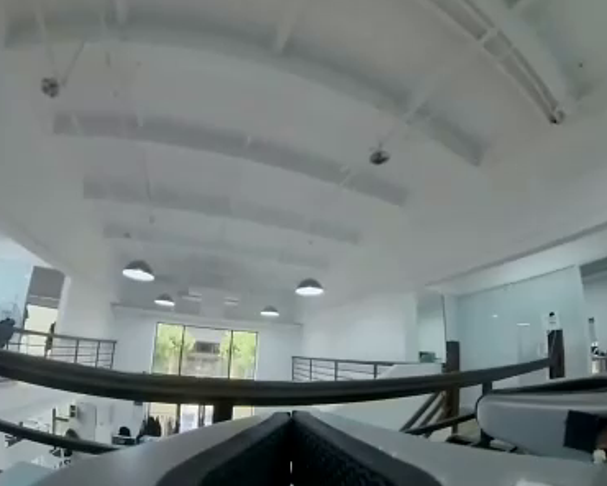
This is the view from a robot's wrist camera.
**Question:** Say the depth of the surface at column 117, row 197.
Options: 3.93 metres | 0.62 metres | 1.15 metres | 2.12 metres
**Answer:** 3.93 metres

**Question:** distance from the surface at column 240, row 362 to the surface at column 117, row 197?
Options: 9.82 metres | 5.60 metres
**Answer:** 5.60 metres

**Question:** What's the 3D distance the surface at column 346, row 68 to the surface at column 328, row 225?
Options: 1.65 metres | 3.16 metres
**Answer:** 3.16 metres

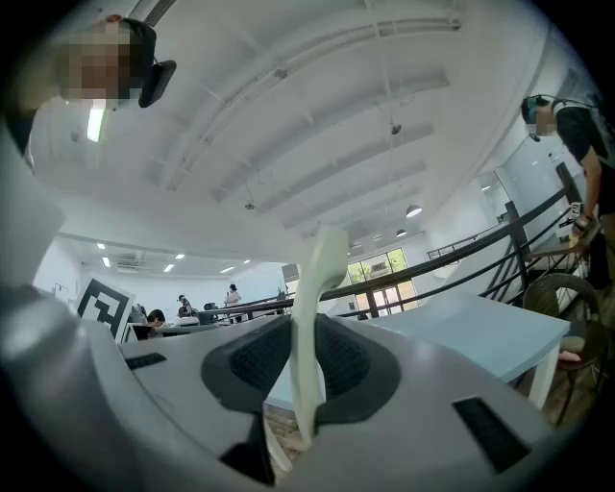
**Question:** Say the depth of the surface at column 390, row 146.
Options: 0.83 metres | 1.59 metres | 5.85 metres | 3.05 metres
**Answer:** 3.05 metres

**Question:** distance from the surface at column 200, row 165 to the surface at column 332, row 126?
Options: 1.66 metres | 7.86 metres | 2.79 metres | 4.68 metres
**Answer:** 2.79 metres

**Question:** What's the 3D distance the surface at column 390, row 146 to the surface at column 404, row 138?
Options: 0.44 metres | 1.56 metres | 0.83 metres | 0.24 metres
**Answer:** 0.44 metres

